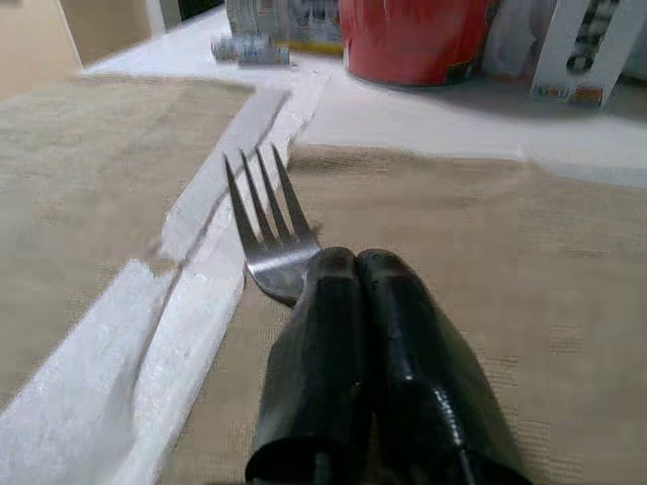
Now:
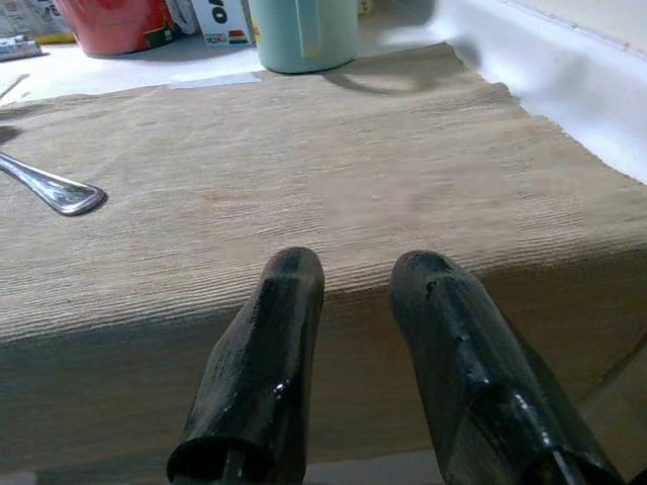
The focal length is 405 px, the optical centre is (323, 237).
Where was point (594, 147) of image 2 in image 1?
out of view
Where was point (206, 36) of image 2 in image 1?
[536, 86]
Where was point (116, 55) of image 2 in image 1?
[394, 84]
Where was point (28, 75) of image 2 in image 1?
[290, 92]
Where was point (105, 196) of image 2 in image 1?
out of view
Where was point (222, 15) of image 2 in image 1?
[584, 65]
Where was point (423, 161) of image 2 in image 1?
out of view
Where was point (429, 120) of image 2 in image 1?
out of view
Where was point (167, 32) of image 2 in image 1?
[469, 68]
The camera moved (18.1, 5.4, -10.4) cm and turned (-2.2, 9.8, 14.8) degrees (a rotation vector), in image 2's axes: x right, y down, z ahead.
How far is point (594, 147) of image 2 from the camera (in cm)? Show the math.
In image 1: out of view, so can't triangulate
Depth by eye ≈ 18.9 cm
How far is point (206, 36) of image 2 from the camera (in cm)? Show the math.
In image 1: (536, 86)
Lens distortion: small
With the camera's turn undone = (536, 86) rotated by (2.2, -9.8, -14.8) degrees = (413, 39)
Shift in x = 413 - 206 = 207 px
Pixels from centre = 413 - 323 = 90 px
Depth = (focal length · move right - pixels from centre · move ahead) / shift = (405 · 18.1 - 90 · (-10.4)) / 207 = (7330.5 - (-936)) / 207 = 8266.5 / 207 = 39.9 cm
